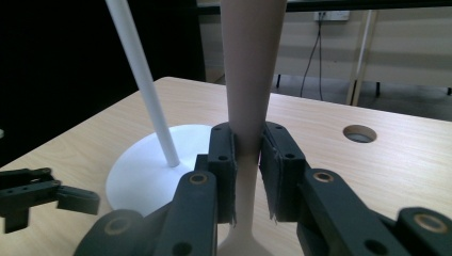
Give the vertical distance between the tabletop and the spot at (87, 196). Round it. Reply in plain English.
The spot at (87, 196) is 8 cm above the tabletop.
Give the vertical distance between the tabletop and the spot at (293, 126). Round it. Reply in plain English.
The spot at (293, 126) is 0 cm above the tabletop.
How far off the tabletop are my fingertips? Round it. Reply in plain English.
The fingertips are 18 cm off the tabletop.
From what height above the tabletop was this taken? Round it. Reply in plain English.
The lens's height over the tabletop is 25 cm.
